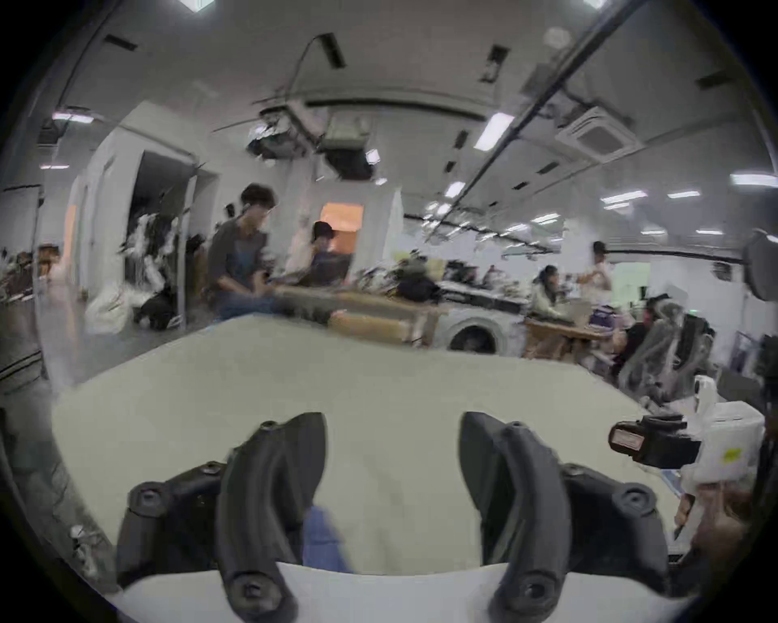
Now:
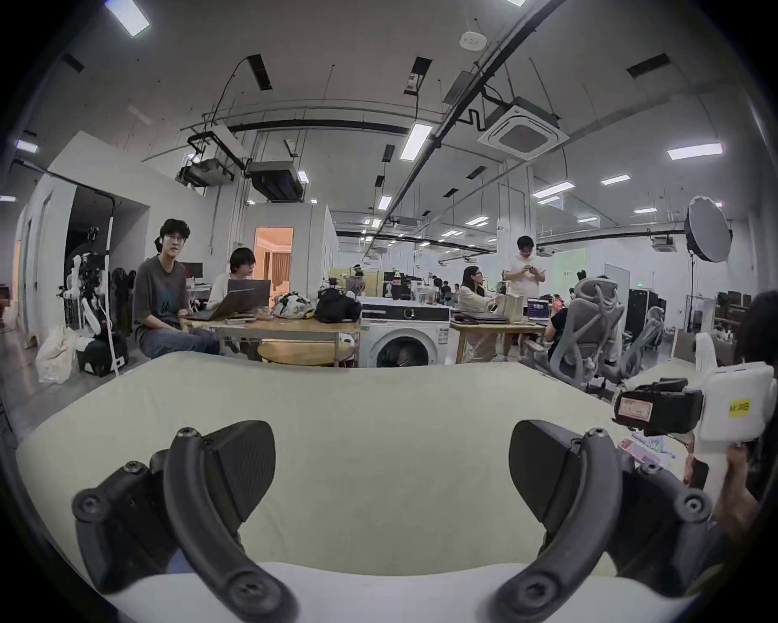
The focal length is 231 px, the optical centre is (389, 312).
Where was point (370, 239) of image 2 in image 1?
[434, 224]
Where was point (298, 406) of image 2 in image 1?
[391, 377]
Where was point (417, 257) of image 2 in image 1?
[479, 248]
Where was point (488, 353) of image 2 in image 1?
[549, 353]
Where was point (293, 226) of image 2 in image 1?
[363, 205]
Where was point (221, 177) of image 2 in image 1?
[292, 151]
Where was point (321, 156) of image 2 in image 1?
[392, 138]
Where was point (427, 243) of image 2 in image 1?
[491, 235]
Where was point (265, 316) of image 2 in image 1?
[350, 288]
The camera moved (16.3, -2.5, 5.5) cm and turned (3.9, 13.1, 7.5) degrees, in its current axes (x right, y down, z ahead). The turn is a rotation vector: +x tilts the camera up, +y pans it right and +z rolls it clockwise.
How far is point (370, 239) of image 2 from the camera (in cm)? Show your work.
Match in image 1: (434, 224)
Lens distortion: small
Corrected for the turn = (434, 224) rotated by (-3.9, -13.1, -7.5) degrees = (370, 241)
Disparity in y = 241 − 239 = 2 px, too small to triangulate
Estimated depth ≈ 843.7 cm
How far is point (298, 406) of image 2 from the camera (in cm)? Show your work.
Match in image 1: (391, 377)
Lens distortion: too large to triangulate
Estimated depth ≈ 66.4 cm
